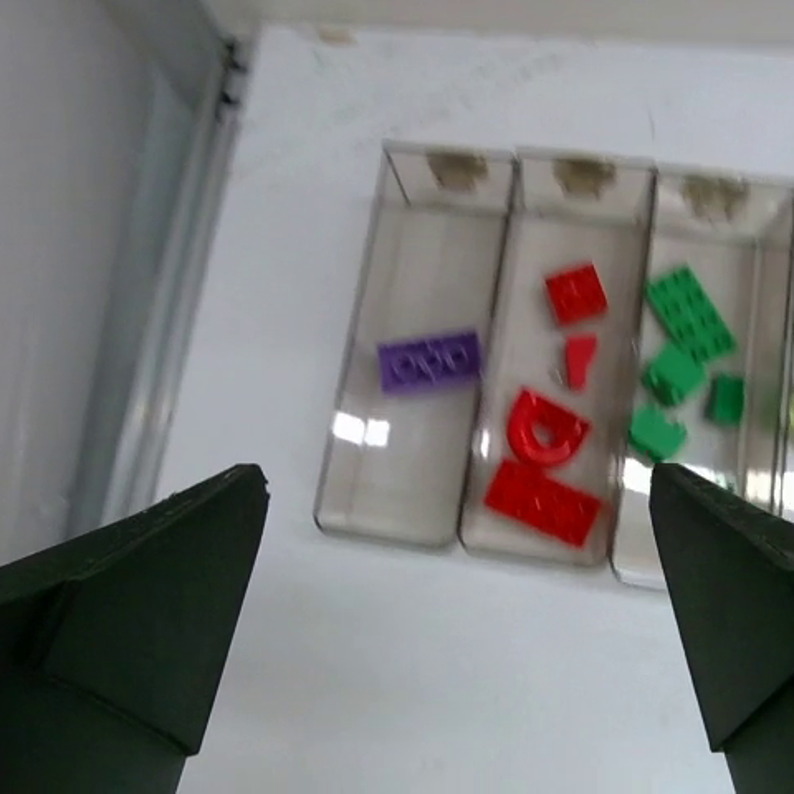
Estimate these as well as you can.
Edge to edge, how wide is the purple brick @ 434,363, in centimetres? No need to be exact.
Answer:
3 centimetres
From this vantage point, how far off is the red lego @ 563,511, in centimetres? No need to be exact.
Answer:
37 centimetres
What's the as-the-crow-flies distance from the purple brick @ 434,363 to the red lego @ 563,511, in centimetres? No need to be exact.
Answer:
12 centimetres
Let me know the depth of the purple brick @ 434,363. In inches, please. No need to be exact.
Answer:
16 inches
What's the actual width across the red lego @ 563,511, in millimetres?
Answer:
30 millimetres
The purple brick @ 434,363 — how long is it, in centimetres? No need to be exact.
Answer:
6 centimetres
